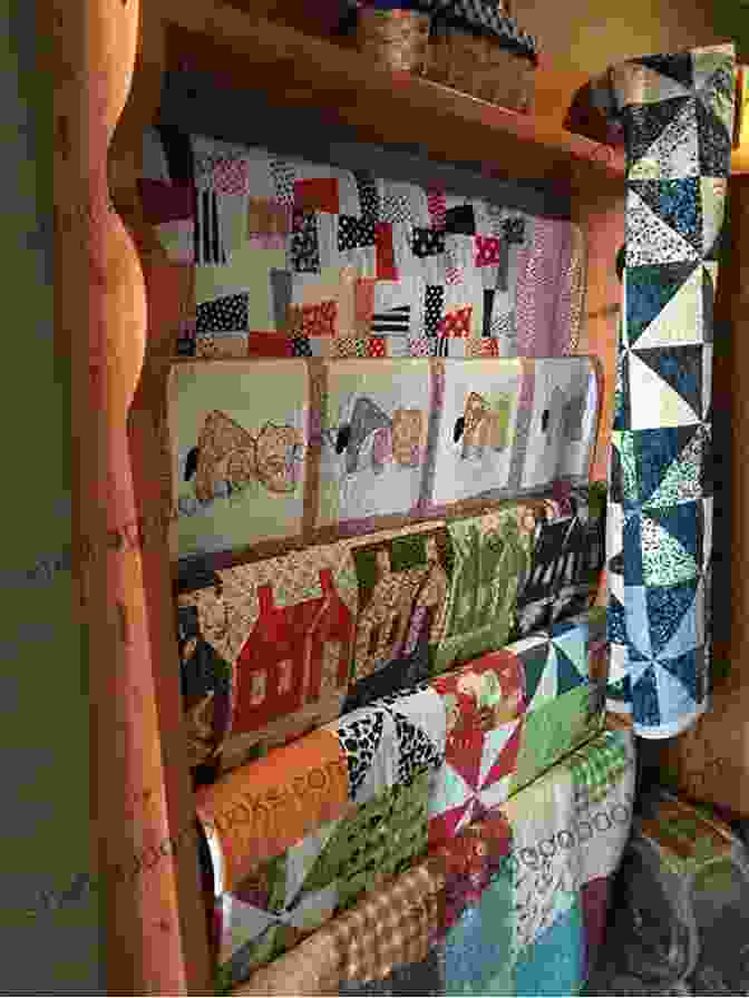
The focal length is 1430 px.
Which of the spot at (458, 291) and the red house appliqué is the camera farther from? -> spot at (458, 291)
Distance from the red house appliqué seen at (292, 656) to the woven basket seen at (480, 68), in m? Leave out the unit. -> 1.1
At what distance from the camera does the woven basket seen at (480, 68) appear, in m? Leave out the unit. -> 2.6
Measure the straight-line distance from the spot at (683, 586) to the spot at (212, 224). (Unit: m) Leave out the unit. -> 1.3
